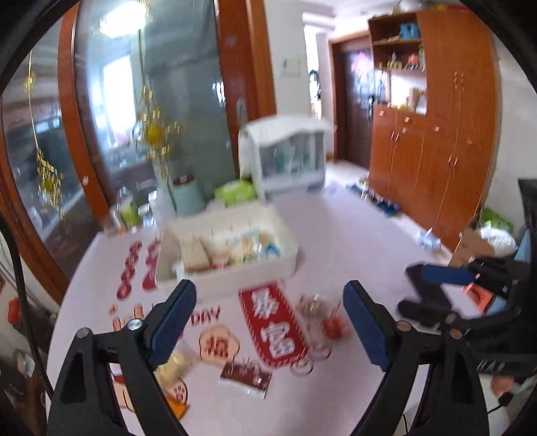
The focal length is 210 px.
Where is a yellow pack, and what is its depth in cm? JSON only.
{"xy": [175, 362], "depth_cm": 27.3}
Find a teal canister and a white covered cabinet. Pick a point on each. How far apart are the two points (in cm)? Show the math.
Teal canister: pixel (188, 195), depth ≈ 67.6 cm
White covered cabinet: pixel (285, 154), depth ≈ 63.7 cm
Difference across the image ≈ 35.5 cm
Depth difference = 67.6 − 63.7 = 3.9 cm
Straight-line distance = √(difference across the image² + depth difference²) = √(35.5² + 3.9²) = 35.7 cm
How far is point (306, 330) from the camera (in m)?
0.35
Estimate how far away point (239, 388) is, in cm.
26.2
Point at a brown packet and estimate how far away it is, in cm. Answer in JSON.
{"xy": [245, 374], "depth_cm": 28.3}
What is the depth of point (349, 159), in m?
3.07
